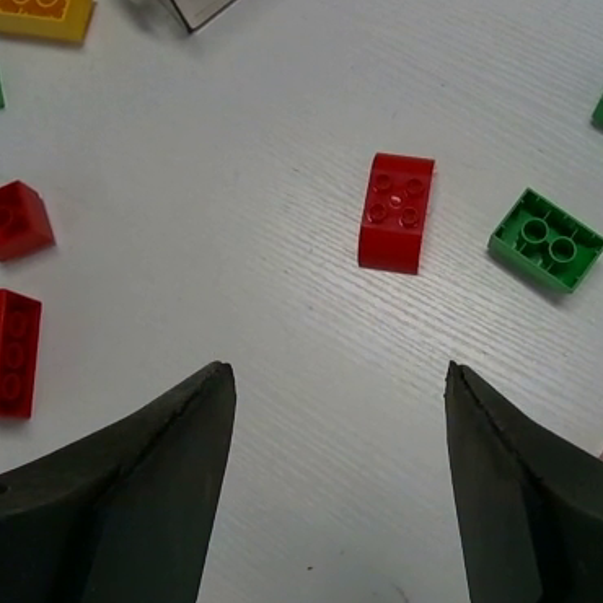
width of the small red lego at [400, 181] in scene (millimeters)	30
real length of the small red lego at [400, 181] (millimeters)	58
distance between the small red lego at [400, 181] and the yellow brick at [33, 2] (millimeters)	243
